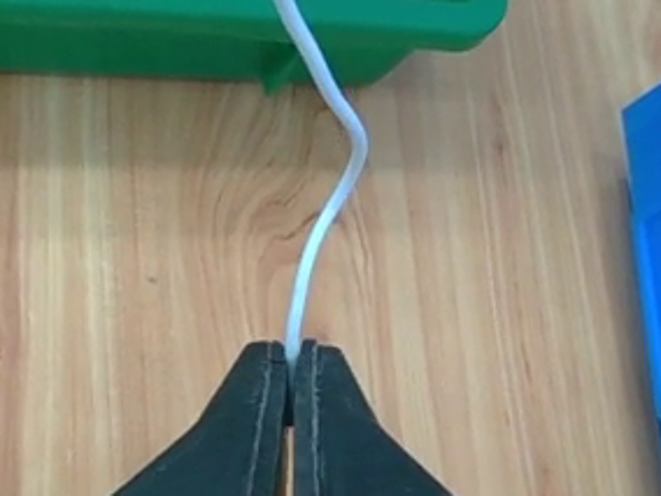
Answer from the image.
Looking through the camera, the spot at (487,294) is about 34.4 centimetres away.
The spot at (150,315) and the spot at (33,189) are 5.1 centimetres apart.
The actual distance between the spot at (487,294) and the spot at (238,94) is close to 10.8 centimetres.
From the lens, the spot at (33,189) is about 29.2 centimetres away.
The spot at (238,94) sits 33.1 centimetres from the camera.
